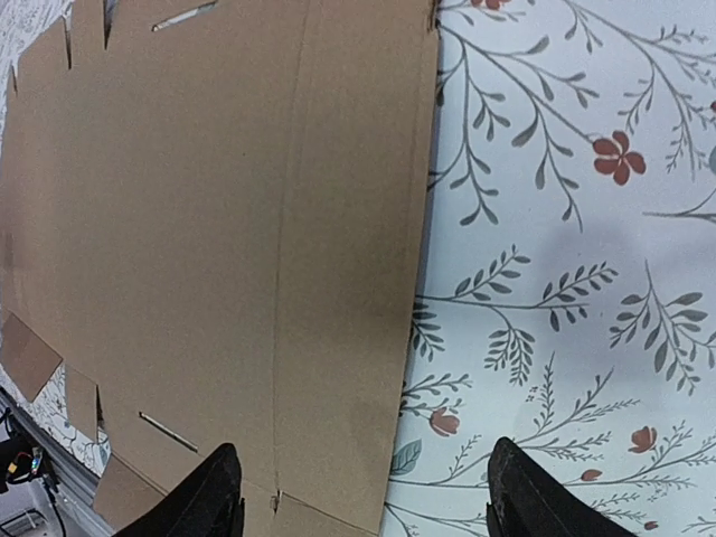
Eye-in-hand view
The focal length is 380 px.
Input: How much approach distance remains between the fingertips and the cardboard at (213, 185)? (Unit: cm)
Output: 10.9 cm ahead.
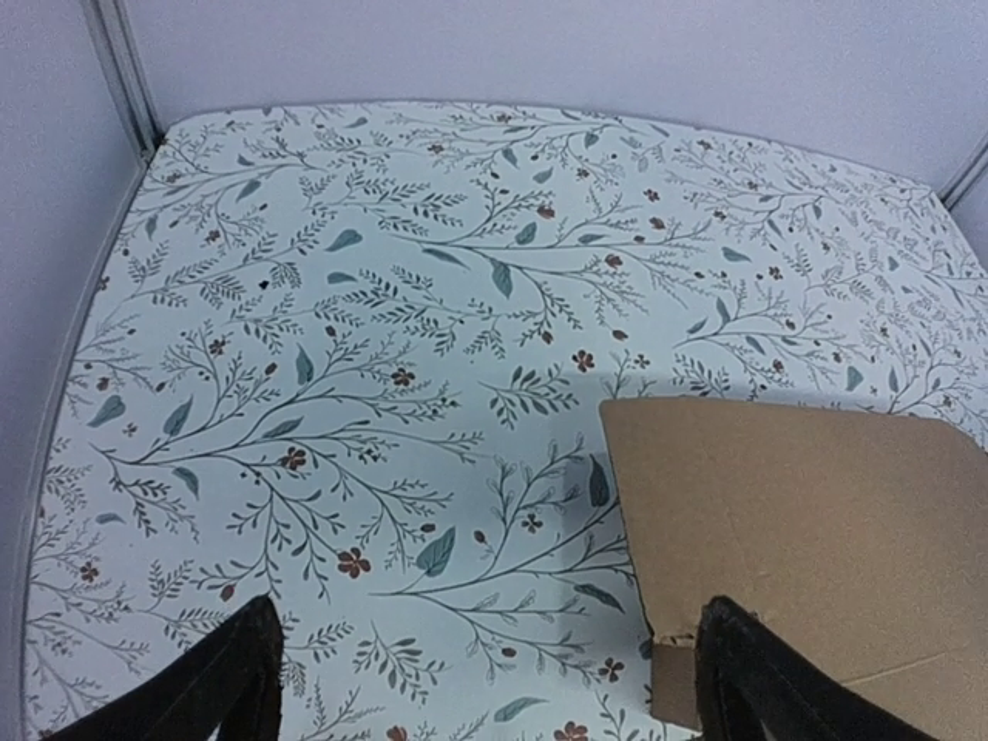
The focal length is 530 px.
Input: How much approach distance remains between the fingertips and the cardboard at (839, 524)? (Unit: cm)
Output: 10.9 cm ahead.
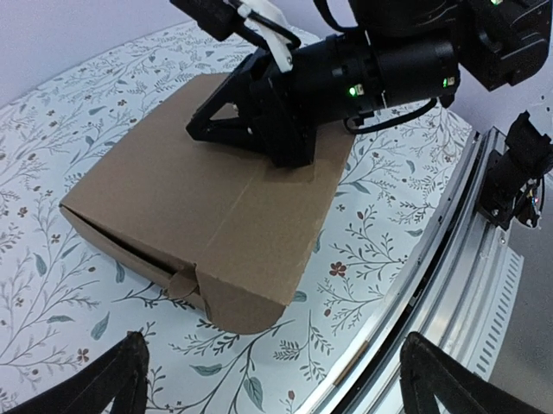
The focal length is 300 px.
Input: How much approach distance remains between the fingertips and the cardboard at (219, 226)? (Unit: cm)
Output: 9.6 cm ahead.
